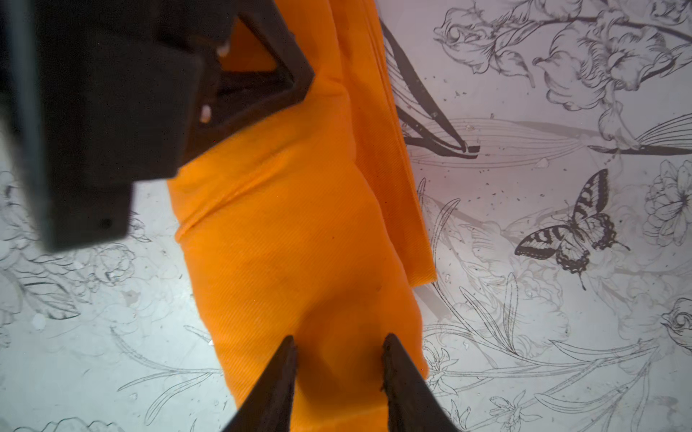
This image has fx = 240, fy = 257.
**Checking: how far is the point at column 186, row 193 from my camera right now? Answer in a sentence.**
The camera depth at the point at column 186, row 193 is 4.6 in.

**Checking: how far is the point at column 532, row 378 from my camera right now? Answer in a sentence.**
The camera depth at the point at column 532, row 378 is 7.8 in.

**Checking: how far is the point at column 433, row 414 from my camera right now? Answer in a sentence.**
The camera depth at the point at column 433, row 414 is 2.4 in.

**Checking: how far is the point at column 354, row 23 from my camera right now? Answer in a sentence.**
The camera depth at the point at column 354, row 23 is 6.4 in.

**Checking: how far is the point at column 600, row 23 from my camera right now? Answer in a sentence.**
The camera depth at the point at column 600, row 23 is 7.1 in.

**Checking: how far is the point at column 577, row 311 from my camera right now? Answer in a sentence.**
The camera depth at the point at column 577, row 311 is 7.7 in.

